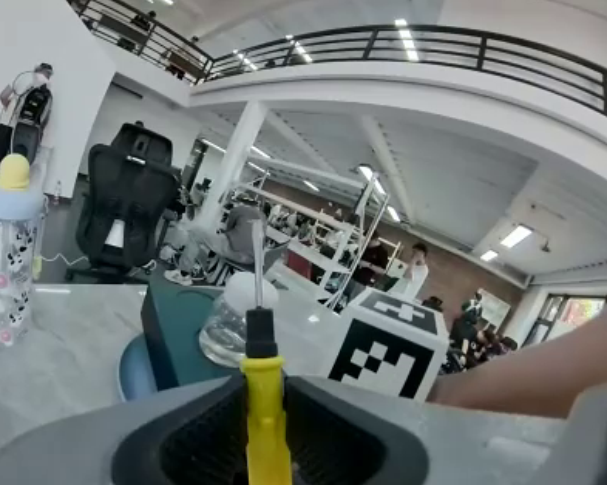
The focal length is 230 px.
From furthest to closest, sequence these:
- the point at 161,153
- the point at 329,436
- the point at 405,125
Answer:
1. the point at 405,125
2. the point at 161,153
3. the point at 329,436

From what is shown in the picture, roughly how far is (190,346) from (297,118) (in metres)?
4.505

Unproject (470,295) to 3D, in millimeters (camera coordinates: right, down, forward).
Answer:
(3841, 1133, 4800)

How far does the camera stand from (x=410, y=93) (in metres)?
1.991

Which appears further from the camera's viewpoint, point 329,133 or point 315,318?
point 329,133

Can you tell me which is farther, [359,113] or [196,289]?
[359,113]

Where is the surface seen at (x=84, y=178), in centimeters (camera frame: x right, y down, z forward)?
(-424.3, -139.1, 332.7)

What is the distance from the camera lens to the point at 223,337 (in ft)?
0.762

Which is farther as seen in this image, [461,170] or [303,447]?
[461,170]

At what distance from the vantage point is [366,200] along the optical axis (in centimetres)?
223.2

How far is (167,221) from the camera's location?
1.499 meters

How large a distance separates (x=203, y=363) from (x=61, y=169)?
382.5cm

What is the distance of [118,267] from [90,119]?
2.773m

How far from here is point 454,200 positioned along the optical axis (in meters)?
4.039

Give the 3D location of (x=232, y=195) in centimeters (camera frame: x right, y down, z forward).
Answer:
(-108.5, -74.8, 346.8)

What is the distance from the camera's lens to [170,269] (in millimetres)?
2236

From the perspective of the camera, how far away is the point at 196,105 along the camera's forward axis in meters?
4.205

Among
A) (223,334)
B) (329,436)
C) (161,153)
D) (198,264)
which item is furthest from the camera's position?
(198,264)

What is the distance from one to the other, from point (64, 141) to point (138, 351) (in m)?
3.703

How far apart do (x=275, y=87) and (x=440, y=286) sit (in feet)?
17.201

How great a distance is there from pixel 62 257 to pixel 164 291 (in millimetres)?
2062

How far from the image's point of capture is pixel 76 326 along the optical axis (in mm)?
246

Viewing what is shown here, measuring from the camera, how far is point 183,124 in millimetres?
5023
